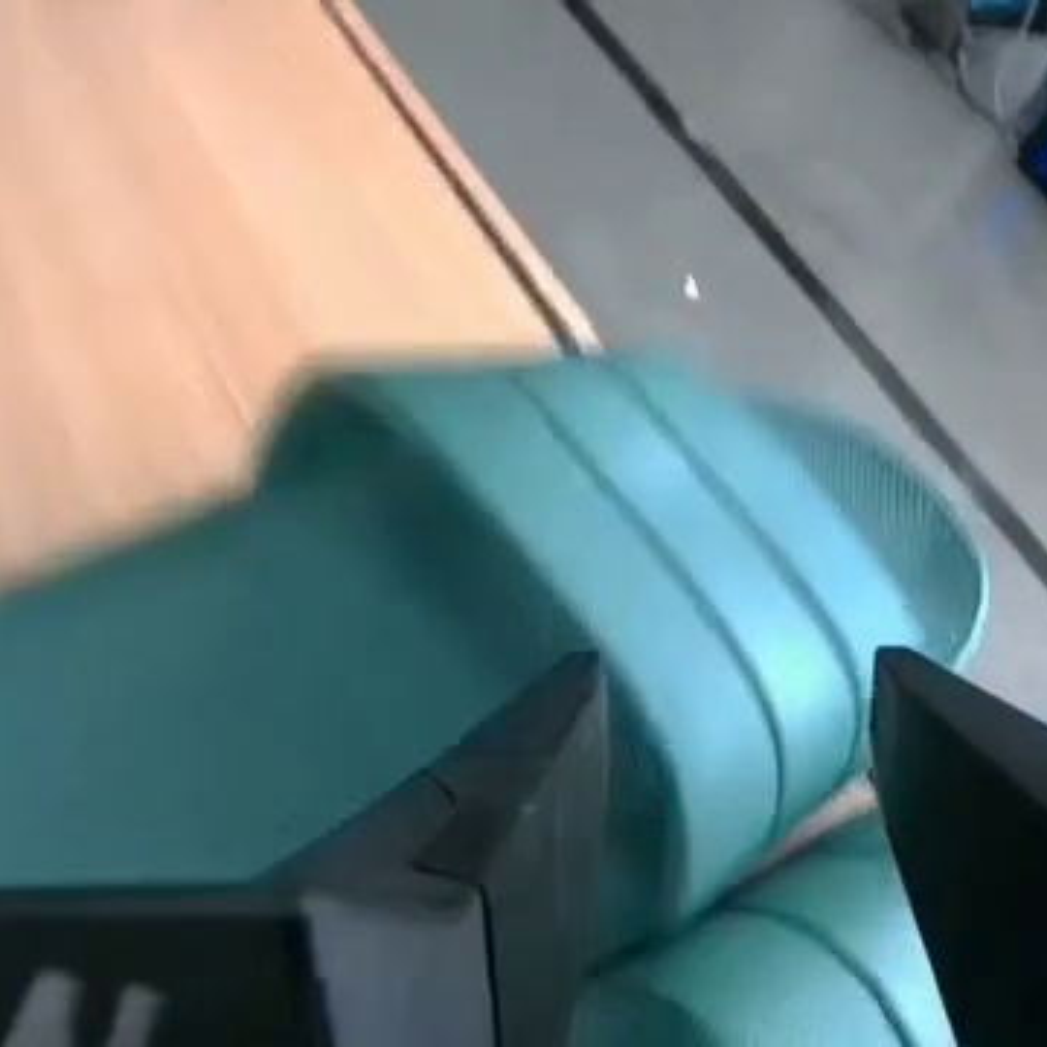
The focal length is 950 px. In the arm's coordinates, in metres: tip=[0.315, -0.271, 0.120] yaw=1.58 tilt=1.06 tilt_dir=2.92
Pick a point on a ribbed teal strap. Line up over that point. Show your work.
Ribbed teal strap: at (667, 588)
Going straight down, the gripper lands at: (705, 740)
Offset right in the image ≈ -0.007 m
Offset up in the image ≈ 0.020 m
Image right, in the arm's axes = (cos(yaw), sin(yaw)) = (cos(1.58), sin(1.58)) = (-0.009, 1.000)
Image up, in the arm's axes = (-sin(yaw), cos(yaw)) = (-1.000, -0.009)
Move = offset right * image right + offset up * image up = -0.007 * (-0.009, 1.000) + 0.020 * (-1.000, -0.009) = (-0.020, -0.007) m
New position = tip + move = (0.315, -0.271) + (-0.020, -0.007) = (0.295, -0.278) m
Length of the move = sqrt((-0.020)^2 + (-0.007)^2) = 0.021 m
Lined up before moving (within 0.02 m)? 0.021 >= 0.02, so no
